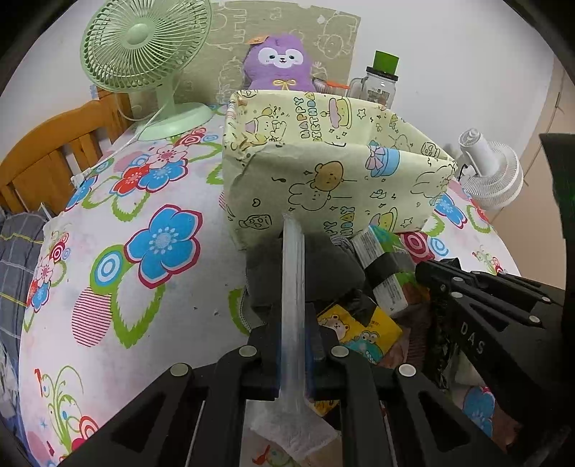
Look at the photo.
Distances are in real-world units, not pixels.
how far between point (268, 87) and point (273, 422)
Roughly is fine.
around 47 centimeters

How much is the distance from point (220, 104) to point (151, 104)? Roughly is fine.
around 19 centimeters

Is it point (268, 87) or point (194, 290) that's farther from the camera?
point (268, 87)

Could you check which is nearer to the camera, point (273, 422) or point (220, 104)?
point (273, 422)

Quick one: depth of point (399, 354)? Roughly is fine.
around 14 centimeters

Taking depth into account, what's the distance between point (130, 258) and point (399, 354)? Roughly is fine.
around 25 centimeters

